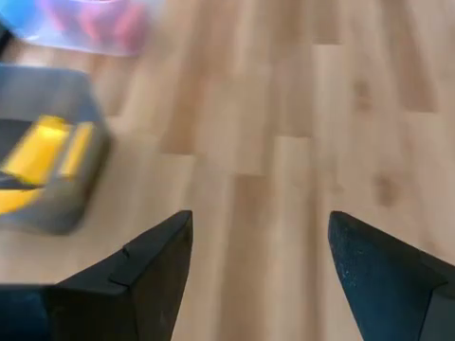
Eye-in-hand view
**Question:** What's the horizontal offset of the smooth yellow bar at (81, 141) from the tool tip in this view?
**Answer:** 14.7cm to the left.

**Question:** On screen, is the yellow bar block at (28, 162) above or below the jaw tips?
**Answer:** Above.

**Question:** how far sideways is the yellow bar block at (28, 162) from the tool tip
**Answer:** 21.8cm to the left.

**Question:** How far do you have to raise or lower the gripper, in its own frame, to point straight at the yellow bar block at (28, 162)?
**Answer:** 3.7cm down.

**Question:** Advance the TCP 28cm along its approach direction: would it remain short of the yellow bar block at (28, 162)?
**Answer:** No.

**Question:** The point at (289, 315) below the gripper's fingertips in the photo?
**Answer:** Yes.

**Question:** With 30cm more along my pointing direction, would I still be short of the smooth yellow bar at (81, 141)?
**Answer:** No.

